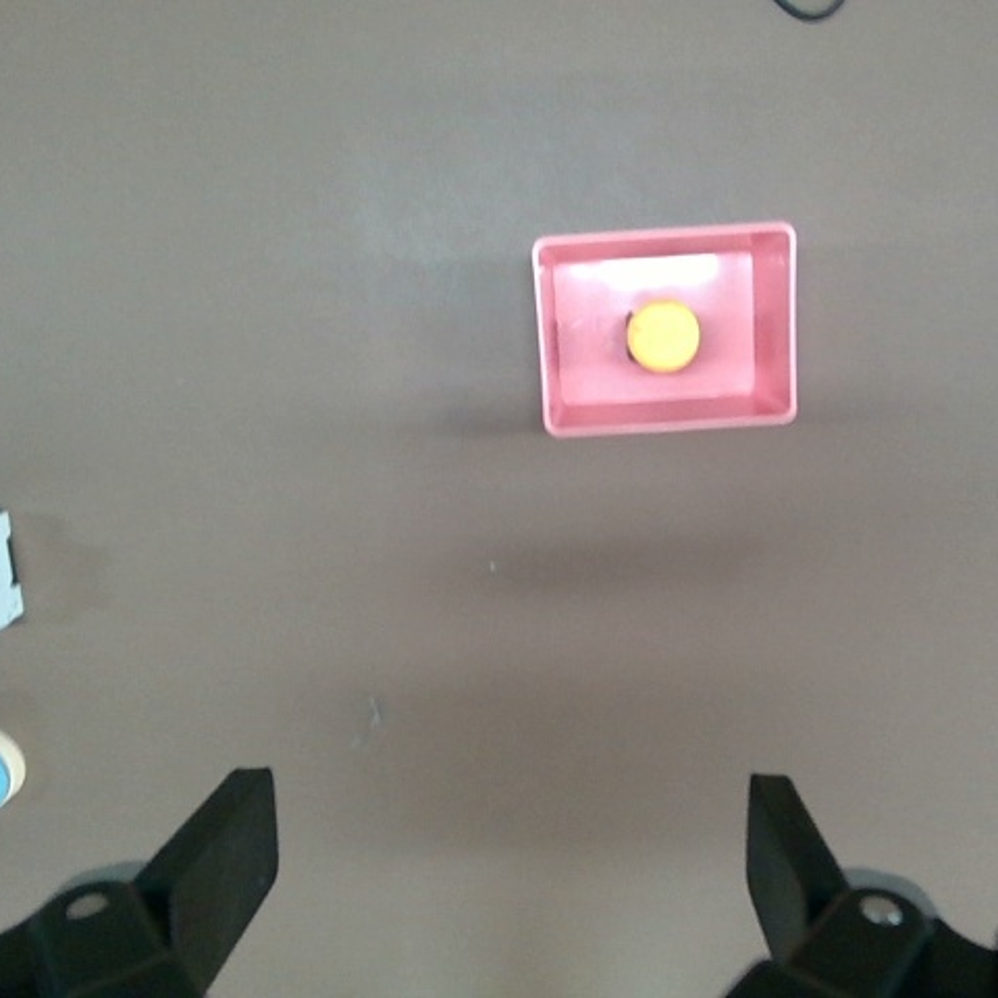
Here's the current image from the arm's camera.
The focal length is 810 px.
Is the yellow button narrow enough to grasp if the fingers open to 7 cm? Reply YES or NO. YES
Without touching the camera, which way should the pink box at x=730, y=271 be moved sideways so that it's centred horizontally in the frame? left
